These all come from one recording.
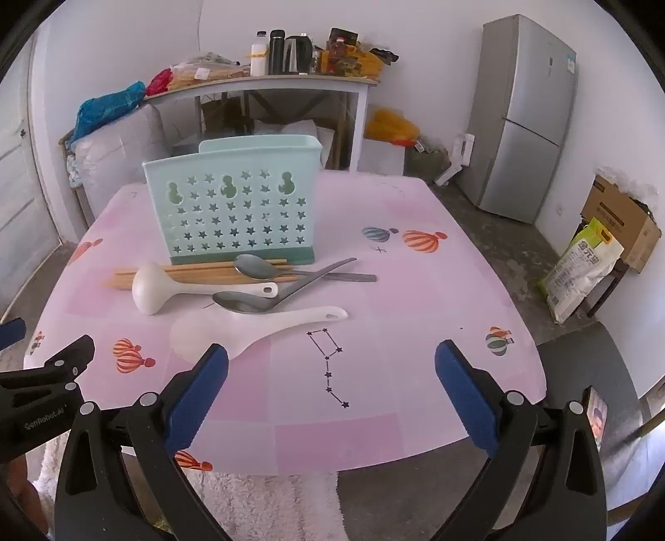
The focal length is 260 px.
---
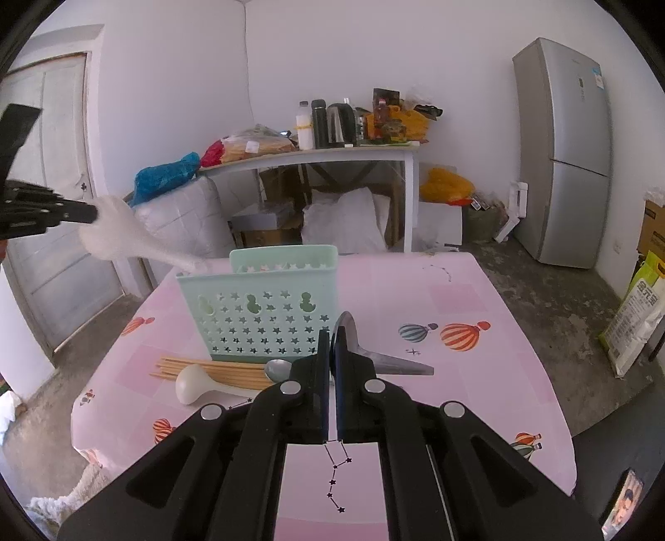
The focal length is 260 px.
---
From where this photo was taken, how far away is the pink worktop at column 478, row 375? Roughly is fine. I'd say 268 millimeters.
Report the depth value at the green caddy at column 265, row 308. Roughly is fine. That's 269 millimeters.
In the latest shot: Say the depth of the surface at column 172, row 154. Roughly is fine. Somewhere near 1475 millimeters.
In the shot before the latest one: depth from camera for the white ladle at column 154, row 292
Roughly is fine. Roughly 223 millimeters from the viewpoint.
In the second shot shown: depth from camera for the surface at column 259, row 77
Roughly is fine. About 1954 millimeters.
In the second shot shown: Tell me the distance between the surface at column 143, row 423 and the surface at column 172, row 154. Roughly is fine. About 1897 millimeters.
